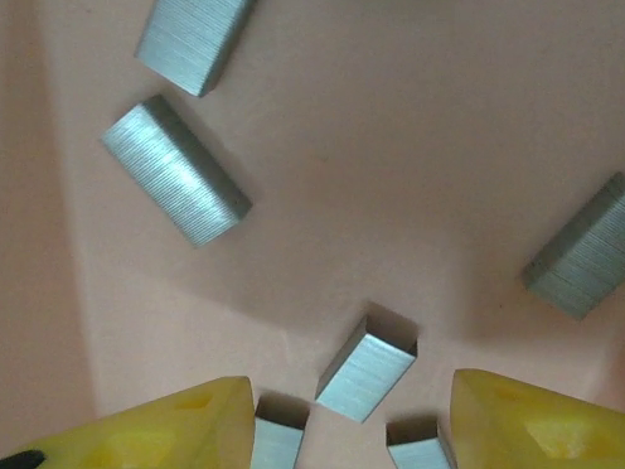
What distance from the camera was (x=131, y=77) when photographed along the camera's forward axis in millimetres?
86

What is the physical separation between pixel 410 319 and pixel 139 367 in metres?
0.067

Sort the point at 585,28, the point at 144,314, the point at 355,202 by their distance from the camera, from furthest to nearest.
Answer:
the point at 144,314 > the point at 355,202 > the point at 585,28

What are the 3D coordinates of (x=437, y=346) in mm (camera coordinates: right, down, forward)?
(26, 23, 103)

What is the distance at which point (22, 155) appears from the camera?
0.323 feet

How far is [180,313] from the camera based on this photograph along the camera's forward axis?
11.1 cm

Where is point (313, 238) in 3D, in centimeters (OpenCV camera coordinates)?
(0.0, 0.1, 9.6)

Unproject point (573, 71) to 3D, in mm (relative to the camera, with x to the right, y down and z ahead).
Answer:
(40, -25, 72)

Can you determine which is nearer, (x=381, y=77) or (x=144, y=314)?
(x=381, y=77)

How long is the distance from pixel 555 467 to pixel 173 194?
0.073m

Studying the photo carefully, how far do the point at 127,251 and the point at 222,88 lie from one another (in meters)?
0.042

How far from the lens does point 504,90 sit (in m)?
0.075

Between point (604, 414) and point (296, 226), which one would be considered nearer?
point (604, 414)

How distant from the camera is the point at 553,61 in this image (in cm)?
7.2

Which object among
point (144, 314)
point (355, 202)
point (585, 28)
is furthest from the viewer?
point (144, 314)

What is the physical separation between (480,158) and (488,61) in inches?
0.64

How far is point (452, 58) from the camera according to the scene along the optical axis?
7.5 cm

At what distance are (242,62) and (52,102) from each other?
0.037m

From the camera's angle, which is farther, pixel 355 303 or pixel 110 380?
pixel 110 380

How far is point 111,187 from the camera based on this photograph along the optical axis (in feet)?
0.323

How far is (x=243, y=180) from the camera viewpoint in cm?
9.2

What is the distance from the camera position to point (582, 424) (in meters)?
0.069
